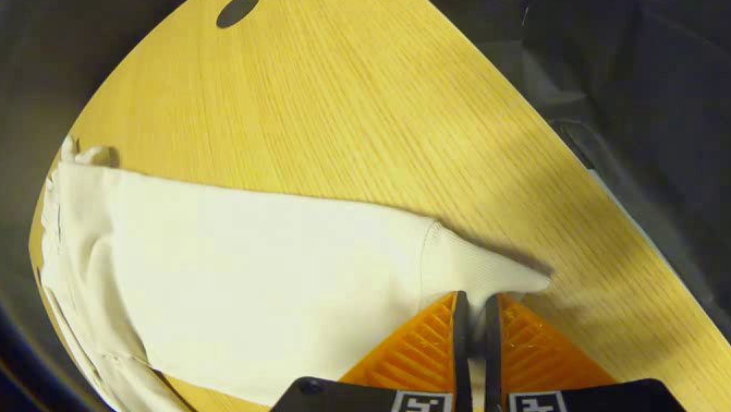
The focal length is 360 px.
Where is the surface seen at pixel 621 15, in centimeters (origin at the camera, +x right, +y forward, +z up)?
(37.1, 34.8, 32.6)

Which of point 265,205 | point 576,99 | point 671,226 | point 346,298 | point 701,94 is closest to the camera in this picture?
point 346,298

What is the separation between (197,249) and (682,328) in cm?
29.3

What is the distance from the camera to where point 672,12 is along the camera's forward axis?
0.245 meters

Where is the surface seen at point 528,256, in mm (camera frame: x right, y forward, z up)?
(74, 150, -29)

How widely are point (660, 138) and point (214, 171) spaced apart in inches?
26.16

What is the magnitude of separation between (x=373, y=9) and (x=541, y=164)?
0.192m

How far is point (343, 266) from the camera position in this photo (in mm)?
181

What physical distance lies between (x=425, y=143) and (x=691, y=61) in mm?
428

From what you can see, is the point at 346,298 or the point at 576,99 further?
the point at 576,99

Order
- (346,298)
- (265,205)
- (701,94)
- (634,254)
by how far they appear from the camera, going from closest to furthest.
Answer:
(634,254) < (346,298) < (265,205) < (701,94)

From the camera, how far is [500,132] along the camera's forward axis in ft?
0.550

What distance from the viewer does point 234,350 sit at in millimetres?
197

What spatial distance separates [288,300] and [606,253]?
0.167m

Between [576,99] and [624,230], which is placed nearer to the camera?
[624,230]

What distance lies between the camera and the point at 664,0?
0.245m

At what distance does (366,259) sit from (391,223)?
0.025 metres

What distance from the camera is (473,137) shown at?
17.4cm

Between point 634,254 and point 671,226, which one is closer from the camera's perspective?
point 634,254

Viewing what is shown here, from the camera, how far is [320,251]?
7.45 inches

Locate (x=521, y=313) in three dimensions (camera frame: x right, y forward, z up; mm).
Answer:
(56, 120, -49)

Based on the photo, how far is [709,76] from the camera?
253mm

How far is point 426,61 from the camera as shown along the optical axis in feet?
0.653
